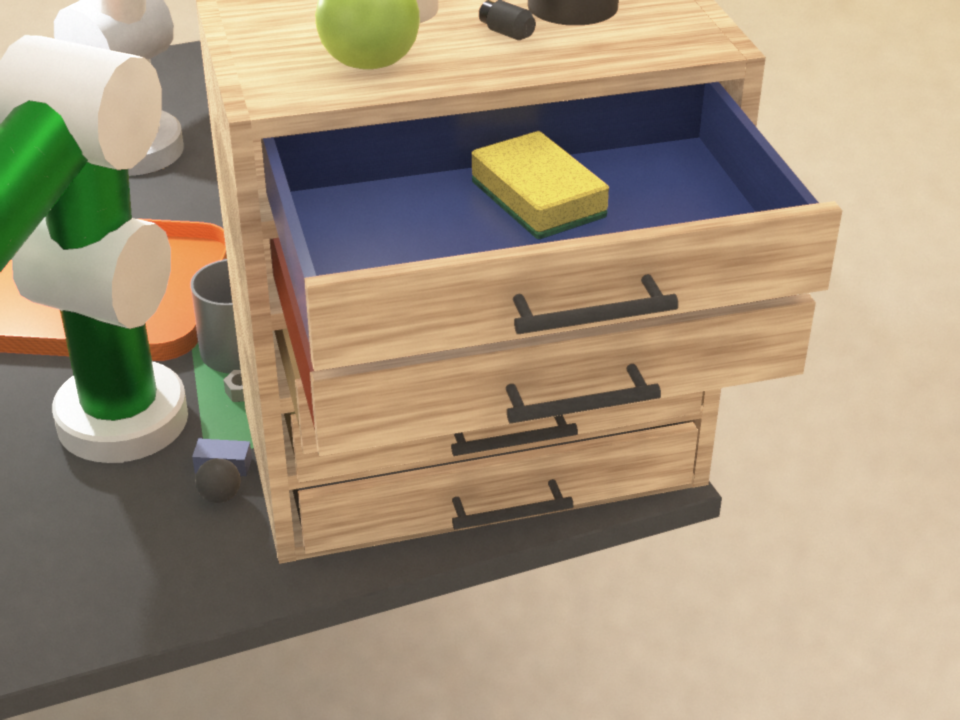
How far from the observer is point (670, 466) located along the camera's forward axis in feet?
4.60

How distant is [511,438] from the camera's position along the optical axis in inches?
50.49

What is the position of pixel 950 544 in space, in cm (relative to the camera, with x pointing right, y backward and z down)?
(72.1, -227.5, 28.3)

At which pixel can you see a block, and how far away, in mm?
(223, 451), 1453 mm

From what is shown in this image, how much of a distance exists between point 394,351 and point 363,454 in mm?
310

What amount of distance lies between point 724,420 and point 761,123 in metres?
1.04

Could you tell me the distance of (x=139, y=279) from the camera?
137.9cm

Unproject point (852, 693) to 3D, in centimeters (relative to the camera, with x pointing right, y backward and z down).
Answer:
(51.4, -204.7, 46.0)

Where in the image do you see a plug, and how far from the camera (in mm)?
(507, 19), 1176 mm

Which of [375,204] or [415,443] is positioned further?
[415,443]

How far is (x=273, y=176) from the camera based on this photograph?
1.09m

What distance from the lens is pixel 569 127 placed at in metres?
1.20

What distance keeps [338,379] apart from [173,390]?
1.743 ft

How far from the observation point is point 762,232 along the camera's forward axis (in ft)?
3.35

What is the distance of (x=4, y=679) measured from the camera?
1257 millimetres

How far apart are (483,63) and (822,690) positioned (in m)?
1.22

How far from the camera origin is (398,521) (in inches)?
53.31

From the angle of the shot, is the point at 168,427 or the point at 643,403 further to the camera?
the point at 168,427

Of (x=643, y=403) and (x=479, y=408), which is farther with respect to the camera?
(x=643, y=403)
